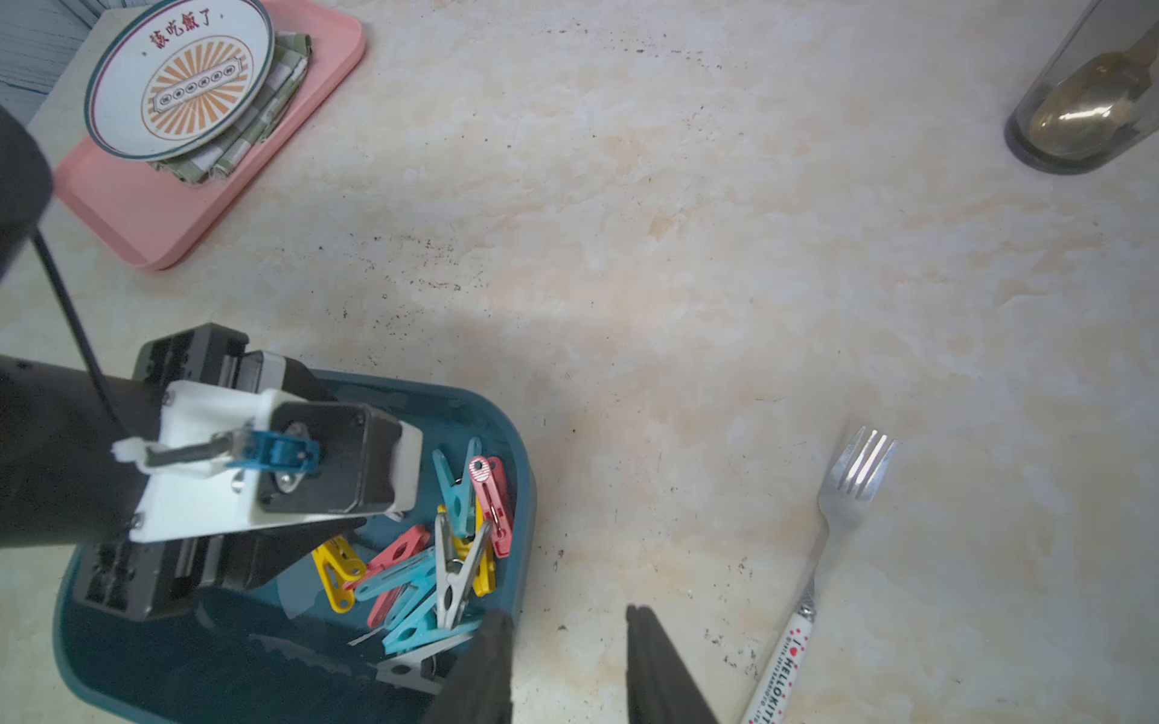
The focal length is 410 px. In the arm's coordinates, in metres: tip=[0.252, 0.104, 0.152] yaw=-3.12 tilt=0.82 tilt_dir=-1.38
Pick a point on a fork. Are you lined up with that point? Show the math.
Fork: pixel (855, 476)
Where the gripper would land, going straight down: (618, 566)
Gap right in the image ≈ 0.129 m
Gap up in the image ≈ 0.045 m
Image right, in the arm's axes = (cos(yaw), sin(yaw)) = (cos(-3.12), sin(-3.12)) = (-1.000, -0.022)
Image up, in the arm's axes = (-sin(yaw), cos(yaw)) = (0.022, -1.000)
Move = gap right × image right + gap up × image up = 0.129 × (-1.000, -0.022) + 0.045 × (0.022, -1.000) = (-0.128, -0.048) m
Target = tip + move = (0.252, 0.104) + (-0.128, -0.048) = (0.124, 0.056) m
Distance to move = √((-0.128)² + (-0.048)²) = 0.137 m
Lined up (within 0.02 m)? 0.137 ≥ 0.02, so no
